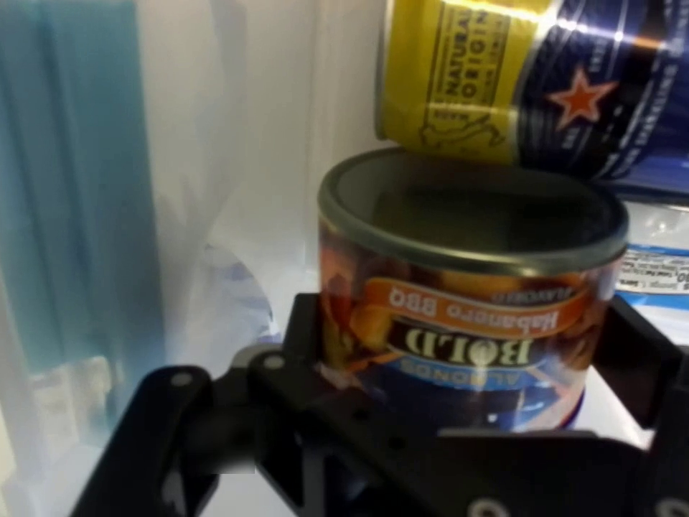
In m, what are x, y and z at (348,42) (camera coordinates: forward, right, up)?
(0.177, 0.001, 0.072)

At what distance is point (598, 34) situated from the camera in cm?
10.9

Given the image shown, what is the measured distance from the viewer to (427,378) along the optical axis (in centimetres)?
12.0

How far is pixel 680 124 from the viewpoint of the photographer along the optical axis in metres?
0.113

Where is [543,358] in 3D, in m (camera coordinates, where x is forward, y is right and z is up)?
(0.118, 0.045, -0.023)

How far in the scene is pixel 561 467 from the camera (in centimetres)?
8.7

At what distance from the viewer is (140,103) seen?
20.2 cm

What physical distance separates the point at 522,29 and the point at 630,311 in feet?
0.259

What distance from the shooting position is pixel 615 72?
11.1 centimetres

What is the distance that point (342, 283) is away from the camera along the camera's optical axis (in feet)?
0.401

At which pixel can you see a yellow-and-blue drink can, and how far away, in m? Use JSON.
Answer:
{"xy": [580, 94], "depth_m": 0.115}

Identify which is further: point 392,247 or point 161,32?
point 161,32

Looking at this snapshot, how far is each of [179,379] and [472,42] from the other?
9.6 cm

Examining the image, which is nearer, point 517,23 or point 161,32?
point 517,23

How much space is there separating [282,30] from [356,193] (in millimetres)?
86

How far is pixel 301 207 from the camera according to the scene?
0.684 ft

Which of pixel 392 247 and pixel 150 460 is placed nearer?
pixel 150 460
